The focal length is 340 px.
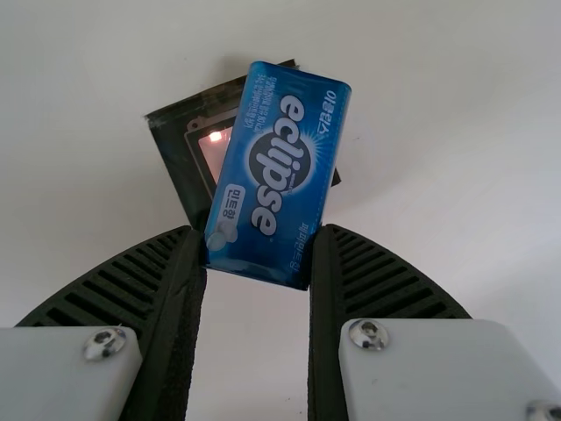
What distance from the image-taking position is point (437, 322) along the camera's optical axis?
6.9cm

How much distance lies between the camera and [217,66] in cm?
14.6

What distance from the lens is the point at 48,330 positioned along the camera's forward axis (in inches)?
2.65

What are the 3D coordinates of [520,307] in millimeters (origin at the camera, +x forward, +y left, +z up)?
(172, -122, -52)

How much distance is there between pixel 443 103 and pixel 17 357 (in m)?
0.17

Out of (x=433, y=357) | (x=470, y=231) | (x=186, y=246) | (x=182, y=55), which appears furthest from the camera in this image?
(x=470, y=231)

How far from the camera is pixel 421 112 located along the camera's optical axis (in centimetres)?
15.7

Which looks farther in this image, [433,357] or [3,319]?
[3,319]

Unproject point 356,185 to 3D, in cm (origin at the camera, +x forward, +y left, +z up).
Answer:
(15.7, -3.5, 0.9)

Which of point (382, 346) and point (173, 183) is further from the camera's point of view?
point (173, 183)

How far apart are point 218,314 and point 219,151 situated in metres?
0.07

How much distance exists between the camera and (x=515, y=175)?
0.16 m

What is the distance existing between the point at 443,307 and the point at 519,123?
0.413 ft

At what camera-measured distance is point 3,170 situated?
14.3 cm

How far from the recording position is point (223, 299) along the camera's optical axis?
15.7cm

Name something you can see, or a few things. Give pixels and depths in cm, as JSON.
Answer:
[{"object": "dark square plate", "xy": [175, 136], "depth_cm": 14.7}]

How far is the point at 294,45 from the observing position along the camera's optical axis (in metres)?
0.15
